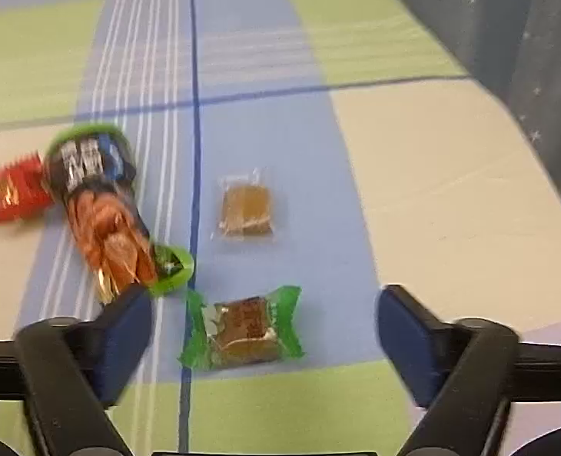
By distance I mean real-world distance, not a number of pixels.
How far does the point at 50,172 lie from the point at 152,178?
0.168 feet

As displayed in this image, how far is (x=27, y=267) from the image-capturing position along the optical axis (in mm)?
241

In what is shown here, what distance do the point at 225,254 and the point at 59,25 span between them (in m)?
0.27

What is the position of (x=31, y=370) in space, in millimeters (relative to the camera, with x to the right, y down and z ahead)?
(-37, 22, 78)

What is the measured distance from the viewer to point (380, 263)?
0.788ft

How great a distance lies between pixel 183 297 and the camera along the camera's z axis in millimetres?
228

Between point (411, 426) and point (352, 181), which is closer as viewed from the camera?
point (411, 426)

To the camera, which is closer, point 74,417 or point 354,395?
point 74,417

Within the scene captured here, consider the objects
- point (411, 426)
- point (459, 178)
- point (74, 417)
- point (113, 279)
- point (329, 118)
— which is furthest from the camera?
point (329, 118)

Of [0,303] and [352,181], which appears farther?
[352,181]

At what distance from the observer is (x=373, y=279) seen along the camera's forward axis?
23.4 centimetres

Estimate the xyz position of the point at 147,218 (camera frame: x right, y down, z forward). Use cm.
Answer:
(-6.2, -0.4, 26.3)

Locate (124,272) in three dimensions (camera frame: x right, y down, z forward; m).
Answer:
(-0.061, 0.018, 0.220)

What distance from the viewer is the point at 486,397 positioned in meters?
0.07

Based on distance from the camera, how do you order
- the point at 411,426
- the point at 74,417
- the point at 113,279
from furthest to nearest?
the point at 113,279 > the point at 411,426 > the point at 74,417

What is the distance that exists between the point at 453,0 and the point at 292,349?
2.394ft

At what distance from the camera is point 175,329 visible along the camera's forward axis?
0.719 ft

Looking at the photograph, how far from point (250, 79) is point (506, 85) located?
0.81m

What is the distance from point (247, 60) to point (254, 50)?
0.01 meters

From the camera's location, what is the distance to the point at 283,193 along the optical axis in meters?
0.27

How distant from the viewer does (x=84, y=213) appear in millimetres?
232

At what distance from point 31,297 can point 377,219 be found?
6.14 inches

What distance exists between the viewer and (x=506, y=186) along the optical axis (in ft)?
0.88
